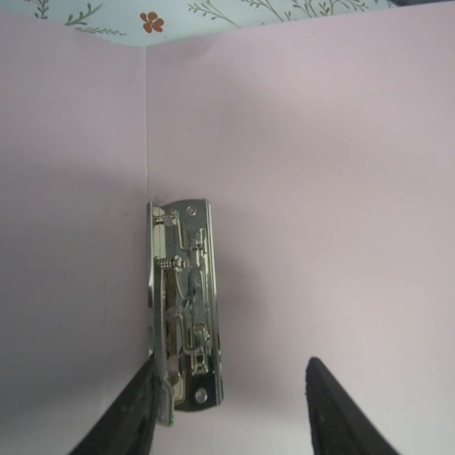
How far across, left or right, is the metal clip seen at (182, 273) from the jaws? Answer in centimeters. Use signs: + is right.
-2.5
Camera-to-metal clip range? Answer in centimeters.
13.6
